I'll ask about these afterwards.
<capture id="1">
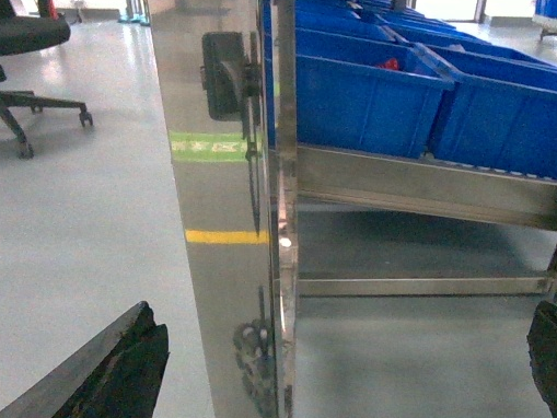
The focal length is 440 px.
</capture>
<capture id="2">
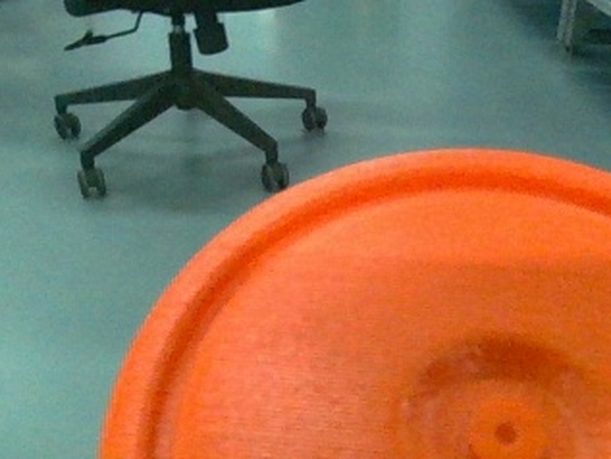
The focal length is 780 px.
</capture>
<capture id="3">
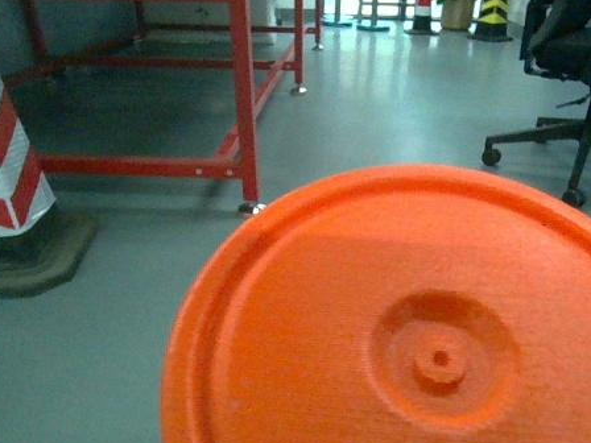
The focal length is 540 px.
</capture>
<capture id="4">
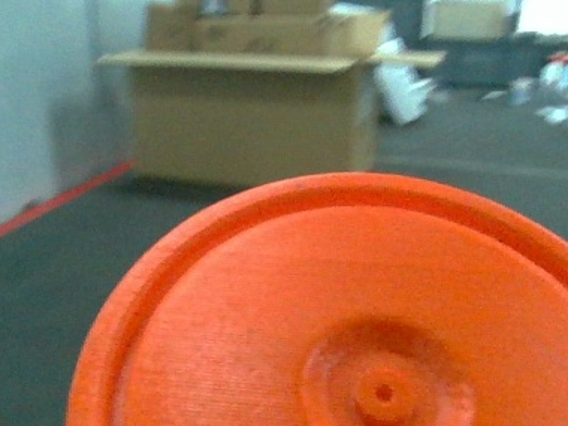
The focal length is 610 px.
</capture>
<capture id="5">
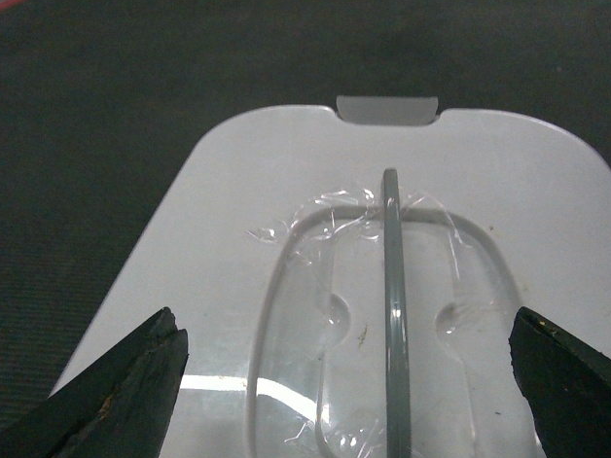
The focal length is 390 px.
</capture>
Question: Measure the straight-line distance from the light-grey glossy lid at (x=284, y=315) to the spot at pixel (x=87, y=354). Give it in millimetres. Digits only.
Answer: 76

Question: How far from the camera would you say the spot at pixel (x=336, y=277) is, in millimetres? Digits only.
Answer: 168

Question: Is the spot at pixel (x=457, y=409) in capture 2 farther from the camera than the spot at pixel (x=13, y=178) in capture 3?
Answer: nope

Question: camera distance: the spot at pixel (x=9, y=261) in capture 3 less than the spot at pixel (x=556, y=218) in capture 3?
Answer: nope

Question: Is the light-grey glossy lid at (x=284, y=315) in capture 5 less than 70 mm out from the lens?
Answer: nope

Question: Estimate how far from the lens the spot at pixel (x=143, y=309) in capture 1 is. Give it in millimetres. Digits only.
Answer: 96

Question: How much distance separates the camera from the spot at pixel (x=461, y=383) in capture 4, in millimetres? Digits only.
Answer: 73

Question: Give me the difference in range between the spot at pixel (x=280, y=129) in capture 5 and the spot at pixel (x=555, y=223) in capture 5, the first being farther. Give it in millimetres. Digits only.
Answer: 65

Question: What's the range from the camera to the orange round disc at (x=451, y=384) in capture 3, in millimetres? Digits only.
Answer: 66

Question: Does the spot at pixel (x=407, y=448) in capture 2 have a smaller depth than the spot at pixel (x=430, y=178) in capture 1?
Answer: yep

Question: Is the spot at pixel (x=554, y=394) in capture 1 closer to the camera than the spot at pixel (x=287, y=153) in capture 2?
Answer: yep

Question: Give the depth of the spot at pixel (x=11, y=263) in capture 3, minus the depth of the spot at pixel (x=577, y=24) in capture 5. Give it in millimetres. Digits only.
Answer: 757

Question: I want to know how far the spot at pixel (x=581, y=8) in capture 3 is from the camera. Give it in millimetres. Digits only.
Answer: 1511

